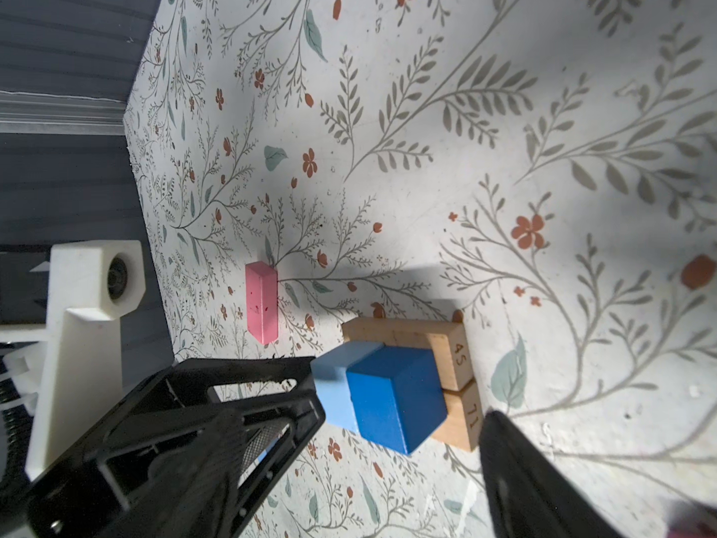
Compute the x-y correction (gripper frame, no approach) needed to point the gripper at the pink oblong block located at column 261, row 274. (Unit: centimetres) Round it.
left: 8 cm; down: 6 cm

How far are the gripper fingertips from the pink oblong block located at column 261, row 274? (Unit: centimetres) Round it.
approx. 20 cm

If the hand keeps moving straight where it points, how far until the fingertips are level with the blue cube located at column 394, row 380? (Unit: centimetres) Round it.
approx. 4 cm

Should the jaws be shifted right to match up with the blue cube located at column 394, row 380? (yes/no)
yes

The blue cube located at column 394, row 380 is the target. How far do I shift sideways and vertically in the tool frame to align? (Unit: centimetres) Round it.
right: 1 cm; down: 2 cm

